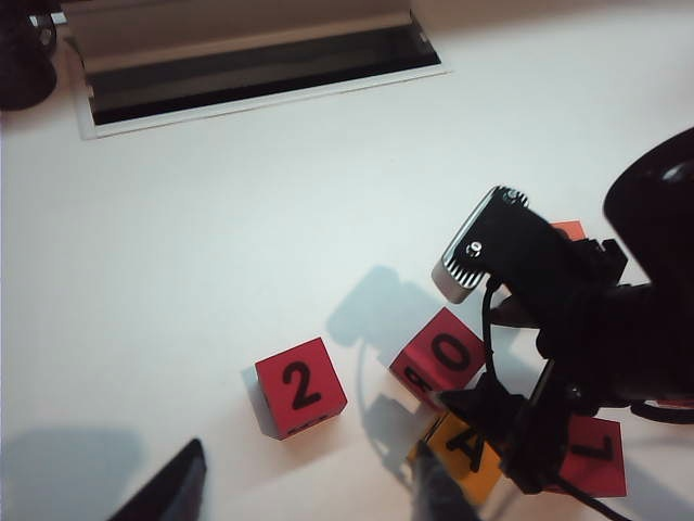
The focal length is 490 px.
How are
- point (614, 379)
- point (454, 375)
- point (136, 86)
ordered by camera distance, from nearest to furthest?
point (614, 379), point (454, 375), point (136, 86)

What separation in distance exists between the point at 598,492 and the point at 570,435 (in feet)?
0.13

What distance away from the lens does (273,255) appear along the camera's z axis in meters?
0.44

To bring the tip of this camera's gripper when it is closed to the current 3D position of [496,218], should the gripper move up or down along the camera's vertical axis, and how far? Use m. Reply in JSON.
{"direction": "up", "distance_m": 0.060}

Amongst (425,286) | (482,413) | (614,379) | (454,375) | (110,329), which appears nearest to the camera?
(614,379)

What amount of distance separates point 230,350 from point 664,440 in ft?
1.21

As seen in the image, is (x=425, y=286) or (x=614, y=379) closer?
(x=614, y=379)

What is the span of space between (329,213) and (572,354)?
26.9 cm

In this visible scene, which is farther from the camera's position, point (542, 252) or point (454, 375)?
point (454, 375)

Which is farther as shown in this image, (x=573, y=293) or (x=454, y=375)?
(x=454, y=375)

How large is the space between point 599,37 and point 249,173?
1.595 ft

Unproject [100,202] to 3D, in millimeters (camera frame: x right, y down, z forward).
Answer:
(-226, -52, 437)

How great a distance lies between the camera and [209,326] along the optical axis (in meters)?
0.40

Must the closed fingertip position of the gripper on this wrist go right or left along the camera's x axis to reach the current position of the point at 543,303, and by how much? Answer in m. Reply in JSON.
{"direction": "right", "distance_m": 0.105}

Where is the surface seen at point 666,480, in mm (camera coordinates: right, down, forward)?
(251, 177, 399)

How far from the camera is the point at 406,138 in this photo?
1.697ft

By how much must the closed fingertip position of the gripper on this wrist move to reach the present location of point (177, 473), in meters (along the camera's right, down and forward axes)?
(-0.021, -0.002, -0.012)

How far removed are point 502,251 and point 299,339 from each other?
0.21 meters

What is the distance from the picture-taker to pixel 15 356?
0.37 meters

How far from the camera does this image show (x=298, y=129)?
1.650 feet

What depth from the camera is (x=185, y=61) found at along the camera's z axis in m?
0.52

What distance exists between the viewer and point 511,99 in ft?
1.84

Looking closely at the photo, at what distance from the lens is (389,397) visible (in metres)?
0.40

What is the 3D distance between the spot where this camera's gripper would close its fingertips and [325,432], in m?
0.30

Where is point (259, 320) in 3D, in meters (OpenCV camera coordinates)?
(-0.081, 0.049, 0.410)

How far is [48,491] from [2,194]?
252 millimetres

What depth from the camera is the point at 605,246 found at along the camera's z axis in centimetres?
32.3
